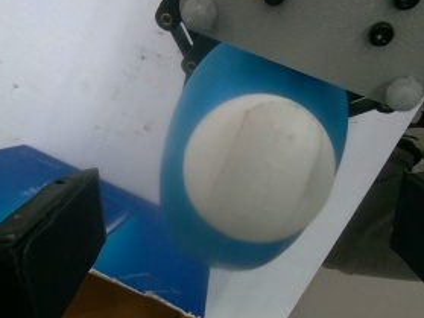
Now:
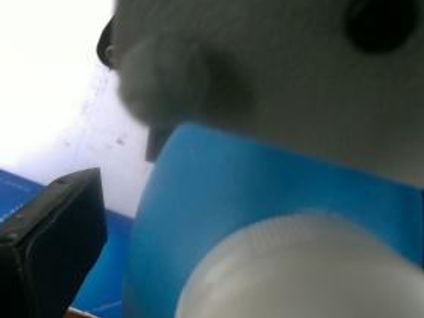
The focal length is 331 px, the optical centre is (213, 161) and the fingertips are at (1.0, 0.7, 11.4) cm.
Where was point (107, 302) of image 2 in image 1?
[133, 271]
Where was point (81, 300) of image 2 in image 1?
[107, 265]
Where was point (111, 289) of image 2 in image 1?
[137, 261]
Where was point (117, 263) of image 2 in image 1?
[141, 241]
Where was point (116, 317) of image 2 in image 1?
[141, 285]
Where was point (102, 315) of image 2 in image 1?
[128, 283]
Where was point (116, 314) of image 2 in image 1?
[141, 282]
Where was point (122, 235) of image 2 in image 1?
[145, 216]
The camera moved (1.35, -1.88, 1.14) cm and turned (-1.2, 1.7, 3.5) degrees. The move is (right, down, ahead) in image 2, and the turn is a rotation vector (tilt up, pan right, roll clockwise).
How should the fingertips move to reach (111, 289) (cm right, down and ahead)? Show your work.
Same point in image 1: (137, 261)
Lens distortion: small
Without the rotation = (137, 261) rotated by (1.2, -1.7, -3.5) degrees = (133, 259)
Parallax in y = 259 - 289 = -30 px
Pixels from centre = 259 - 161 = 98 px
Depth = (focal length * move down - pixels from centre * move ahead) / parallax = (331 * (-1.88) - 98 * 1.14) / (-30) = (-622.28 - 111.72) / (-30) = -734 / (-30) = 24.5 cm
Right of the camera = (x - centre x) * depth / focal length = (111 - 213) * 24.5 / 331 = -7.5 cm
Down from the camera = (y - centre y) * depth / focal length = (289 - 161) * 24.5 / 331 = 9.5 cm
From the fingertips = (right, down, depth) - fingertips = (-7.5, 9.5, 24.5) - (1.0, 0.7, 11.4) = (-8.5, 8.8, 13.1) cm
Between the fingers? no
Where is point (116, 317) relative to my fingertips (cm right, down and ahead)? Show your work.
Same point in image 1: (141, 285)
Lens distortion: small
Without the rotation = (141, 285) rotated by (1.2, -1.7, -3.5) degrees = (139, 282)
Parallax in y = 282 - 317 = -35 px
Pixels from centre = 282 - 161 = 121 px
Depth = (focal length * move down - pixels from centre * move ahead) / parallax = (331 * (-1.88) - 121 * 1.14) / (-35) = (-622.28 - 137.94) / (-35) = -760.22 / (-35) = 21.7 cm
Right of the camera = (x - centre x) * depth / focal length = (116 - 213) * 21.7 / 331 = -6.4 cm
Down from the camera = (y - centre y) * depth / focal length = (317 - 161) * 21.7 / 331 = 10.2 cm
From the fingertips = (right, down, depth) - fingertips = (-6.4, 10.2, 21.7) - (1.0, 0.7, 11.4) = (-7.4, 9.5, 10.3) cm
Between the fingers? no
